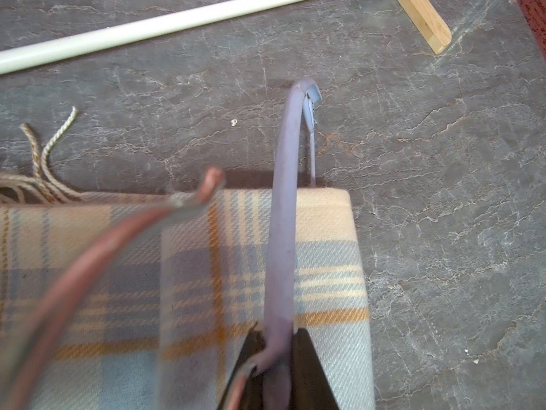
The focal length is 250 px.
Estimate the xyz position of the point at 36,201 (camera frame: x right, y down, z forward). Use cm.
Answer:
(-17.6, -0.2, 19.0)

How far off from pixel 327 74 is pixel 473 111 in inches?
7.31

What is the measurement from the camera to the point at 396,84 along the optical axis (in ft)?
0.944

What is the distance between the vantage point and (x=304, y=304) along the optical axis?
16.8 centimetres

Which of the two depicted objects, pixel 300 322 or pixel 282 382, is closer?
pixel 282 382

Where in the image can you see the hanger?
(283, 210)

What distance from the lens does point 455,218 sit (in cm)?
25.2

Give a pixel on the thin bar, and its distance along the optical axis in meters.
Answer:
[313,152], 0.242 meters

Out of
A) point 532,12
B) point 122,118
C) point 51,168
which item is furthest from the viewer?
point 532,12

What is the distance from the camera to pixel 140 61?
0.238 m

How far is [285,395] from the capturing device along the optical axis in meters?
0.075

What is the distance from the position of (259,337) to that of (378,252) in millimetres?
171

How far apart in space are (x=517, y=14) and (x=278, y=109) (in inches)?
16.61

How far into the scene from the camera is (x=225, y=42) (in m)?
0.262

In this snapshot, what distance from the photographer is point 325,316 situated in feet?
0.551

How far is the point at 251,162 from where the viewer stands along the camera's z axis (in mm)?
230

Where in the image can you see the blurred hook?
[207,186]

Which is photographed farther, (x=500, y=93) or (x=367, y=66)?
(x=500, y=93)

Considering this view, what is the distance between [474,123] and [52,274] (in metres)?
0.419

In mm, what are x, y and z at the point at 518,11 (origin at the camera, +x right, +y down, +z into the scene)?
(374, -274, 371)
